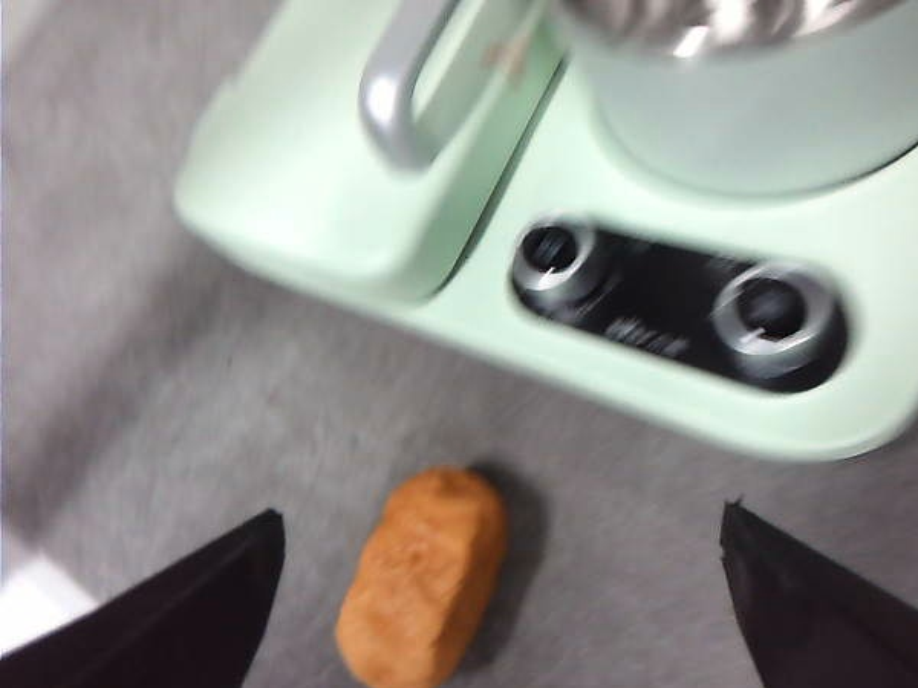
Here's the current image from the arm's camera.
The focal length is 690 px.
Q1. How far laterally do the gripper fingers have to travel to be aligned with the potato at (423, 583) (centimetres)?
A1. Probably 3.2cm left.

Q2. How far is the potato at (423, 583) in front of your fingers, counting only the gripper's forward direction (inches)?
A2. Roughly 4.7in.

